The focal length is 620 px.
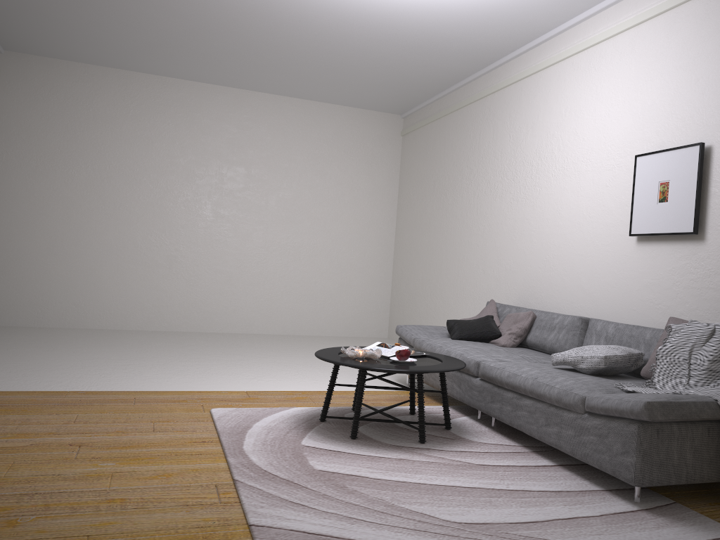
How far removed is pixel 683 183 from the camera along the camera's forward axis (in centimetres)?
400

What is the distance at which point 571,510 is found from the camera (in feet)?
8.81

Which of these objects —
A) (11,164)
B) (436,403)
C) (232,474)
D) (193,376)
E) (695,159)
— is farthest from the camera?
(11,164)

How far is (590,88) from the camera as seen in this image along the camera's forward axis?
5.04 m

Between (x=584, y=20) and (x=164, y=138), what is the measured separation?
17.1 feet

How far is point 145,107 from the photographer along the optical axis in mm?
7790

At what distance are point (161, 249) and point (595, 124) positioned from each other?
546 centimetres

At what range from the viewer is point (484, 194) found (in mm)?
6587

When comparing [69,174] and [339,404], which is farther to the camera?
[69,174]

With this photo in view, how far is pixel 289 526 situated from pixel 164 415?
5.82 ft

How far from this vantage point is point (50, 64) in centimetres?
742

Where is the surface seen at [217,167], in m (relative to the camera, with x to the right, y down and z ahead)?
(-2.18, -1.34, 8.11)

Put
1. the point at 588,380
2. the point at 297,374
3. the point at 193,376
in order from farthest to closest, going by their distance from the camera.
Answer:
the point at 297,374 → the point at 193,376 → the point at 588,380

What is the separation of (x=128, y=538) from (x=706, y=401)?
2.48 meters

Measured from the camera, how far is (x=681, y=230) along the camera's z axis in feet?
13.1

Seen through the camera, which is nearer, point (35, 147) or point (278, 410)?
point (278, 410)

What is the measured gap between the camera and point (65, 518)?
227 cm

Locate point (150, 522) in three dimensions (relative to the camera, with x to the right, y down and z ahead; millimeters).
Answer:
(-859, 925, 2286)

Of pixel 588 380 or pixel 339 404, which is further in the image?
pixel 339 404

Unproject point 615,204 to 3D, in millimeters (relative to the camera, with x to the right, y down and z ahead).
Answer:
(1730, -493, 4674)

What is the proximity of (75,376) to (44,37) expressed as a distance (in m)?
4.04

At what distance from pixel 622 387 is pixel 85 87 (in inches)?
279

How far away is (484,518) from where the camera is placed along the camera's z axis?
8.28 ft
